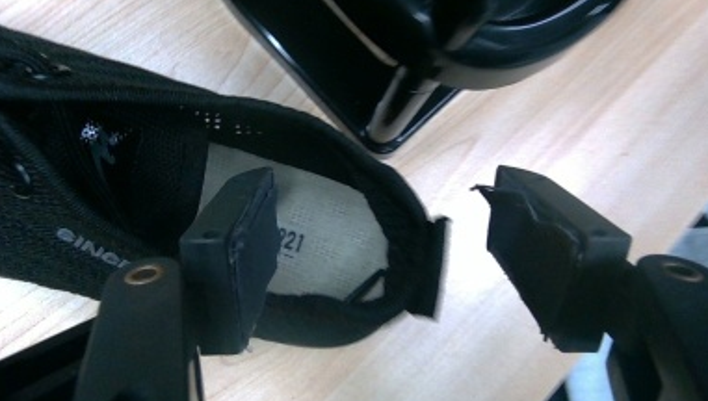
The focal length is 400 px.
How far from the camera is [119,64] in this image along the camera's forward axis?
0.604 feet

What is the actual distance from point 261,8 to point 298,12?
19 mm

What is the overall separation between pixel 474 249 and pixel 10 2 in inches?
10.58

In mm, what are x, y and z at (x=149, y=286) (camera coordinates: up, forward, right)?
(-15, 69, -35)

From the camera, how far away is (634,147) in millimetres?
239

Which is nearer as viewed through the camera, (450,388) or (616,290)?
(616,290)

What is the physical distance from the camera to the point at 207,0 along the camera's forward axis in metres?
0.216

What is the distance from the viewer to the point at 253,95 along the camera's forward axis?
21.1 cm

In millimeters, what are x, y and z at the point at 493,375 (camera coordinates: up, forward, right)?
(-91, 208, 72)

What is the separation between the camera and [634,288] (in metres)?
0.070

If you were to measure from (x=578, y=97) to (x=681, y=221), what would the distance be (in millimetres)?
95

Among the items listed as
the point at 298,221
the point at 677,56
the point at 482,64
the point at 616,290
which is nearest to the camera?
the point at 616,290

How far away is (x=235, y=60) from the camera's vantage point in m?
0.213

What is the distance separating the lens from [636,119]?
242mm

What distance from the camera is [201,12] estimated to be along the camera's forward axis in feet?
0.704

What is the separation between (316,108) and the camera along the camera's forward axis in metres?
0.215

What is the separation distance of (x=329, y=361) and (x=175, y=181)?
113 mm

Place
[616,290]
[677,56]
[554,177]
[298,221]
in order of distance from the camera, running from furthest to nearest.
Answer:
[677,56], [554,177], [298,221], [616,290]

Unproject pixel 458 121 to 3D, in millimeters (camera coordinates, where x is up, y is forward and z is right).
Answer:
(44, 225, 58)

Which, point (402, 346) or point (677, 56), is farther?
point (677, 56)

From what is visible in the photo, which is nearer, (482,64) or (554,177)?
(482,64)

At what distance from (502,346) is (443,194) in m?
0.086

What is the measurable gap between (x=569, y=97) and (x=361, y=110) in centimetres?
12.8
